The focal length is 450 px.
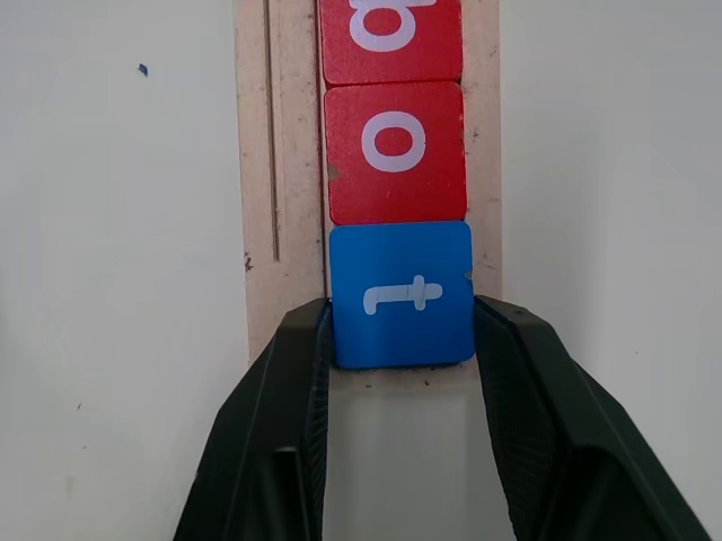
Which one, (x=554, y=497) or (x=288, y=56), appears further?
(x=288, y=56)

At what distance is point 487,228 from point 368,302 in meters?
0.035

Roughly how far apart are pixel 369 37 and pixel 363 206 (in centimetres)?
3.5

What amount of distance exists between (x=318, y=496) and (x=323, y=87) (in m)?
0.082

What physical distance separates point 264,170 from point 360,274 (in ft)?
0.112

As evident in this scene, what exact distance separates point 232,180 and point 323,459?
67 millimetres

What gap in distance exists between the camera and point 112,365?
0.113 m

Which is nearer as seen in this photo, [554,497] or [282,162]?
[554,497]

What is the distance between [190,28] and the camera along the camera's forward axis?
0.349 ft

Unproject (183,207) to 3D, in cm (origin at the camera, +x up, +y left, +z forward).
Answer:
(1.5, 4.2, 10.9)

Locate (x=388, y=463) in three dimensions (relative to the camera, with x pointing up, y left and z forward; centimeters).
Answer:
(-4.6, -0.8, 10.5)

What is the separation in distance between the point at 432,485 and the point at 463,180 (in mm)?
72

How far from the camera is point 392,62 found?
9.2cm

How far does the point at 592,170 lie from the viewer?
0.351 feet

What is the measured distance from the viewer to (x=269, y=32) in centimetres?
9.9

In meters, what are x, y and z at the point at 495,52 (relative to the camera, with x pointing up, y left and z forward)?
(0.049, -0.032, 0.100)

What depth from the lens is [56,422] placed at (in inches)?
4.50

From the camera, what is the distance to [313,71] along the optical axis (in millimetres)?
99

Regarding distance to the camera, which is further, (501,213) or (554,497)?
(501,213)

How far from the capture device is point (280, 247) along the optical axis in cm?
10.2

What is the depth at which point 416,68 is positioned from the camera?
9.3cm
